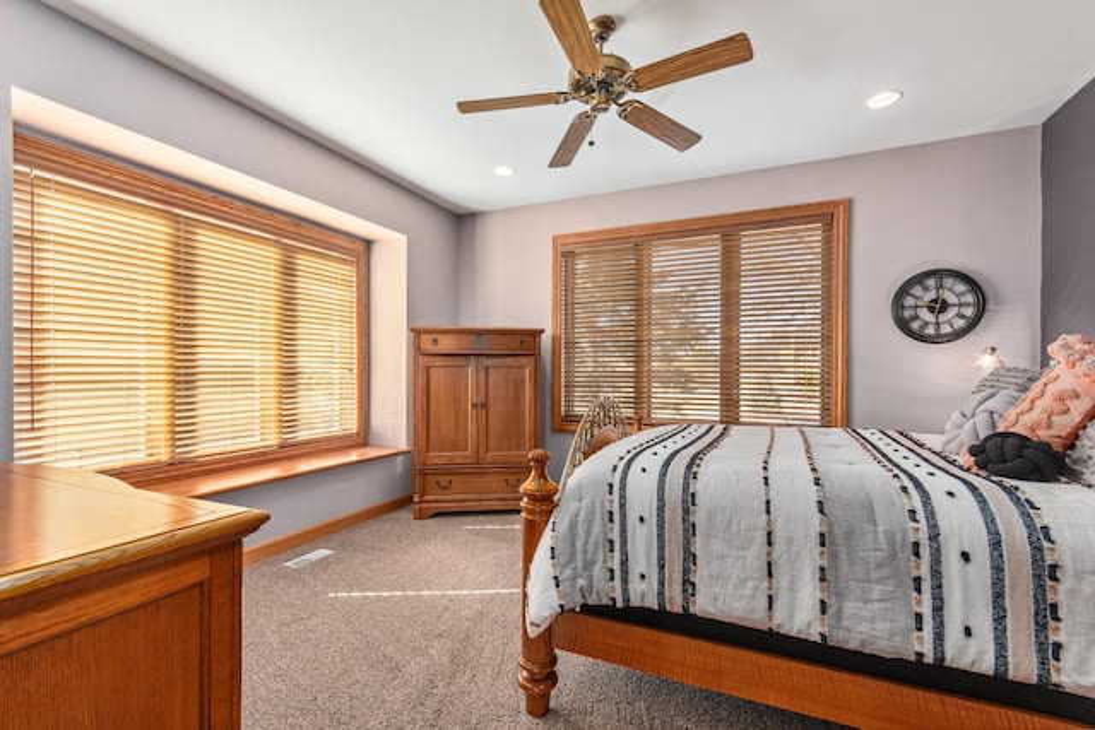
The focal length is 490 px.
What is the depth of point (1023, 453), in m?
1.334
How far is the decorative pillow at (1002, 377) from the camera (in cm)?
206.6
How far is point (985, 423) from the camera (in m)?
1.835
